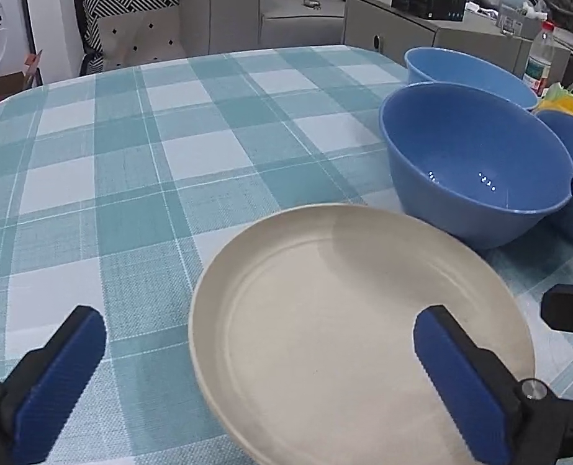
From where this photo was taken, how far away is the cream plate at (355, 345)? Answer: 9 inches
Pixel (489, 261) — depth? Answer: 11 inches
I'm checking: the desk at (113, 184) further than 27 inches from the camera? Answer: no
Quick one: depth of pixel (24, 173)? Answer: 13 inches
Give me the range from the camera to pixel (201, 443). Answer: 7 inches
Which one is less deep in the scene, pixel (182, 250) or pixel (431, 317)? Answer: pixel (431, 317)
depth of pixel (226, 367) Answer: 8 inches
